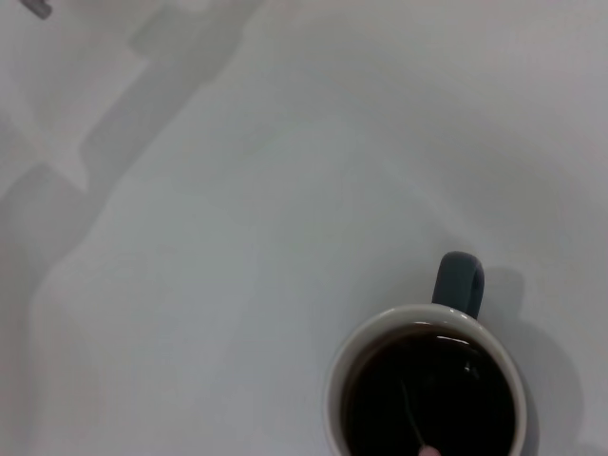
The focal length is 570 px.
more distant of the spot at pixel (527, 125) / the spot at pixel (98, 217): the spot at pixel (98, 217)
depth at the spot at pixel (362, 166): 37.8 centimetres
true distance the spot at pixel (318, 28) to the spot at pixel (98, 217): 21.7 centimetres
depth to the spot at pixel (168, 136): 43.7 centimetres
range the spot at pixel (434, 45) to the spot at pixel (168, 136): 20.5 centimetres
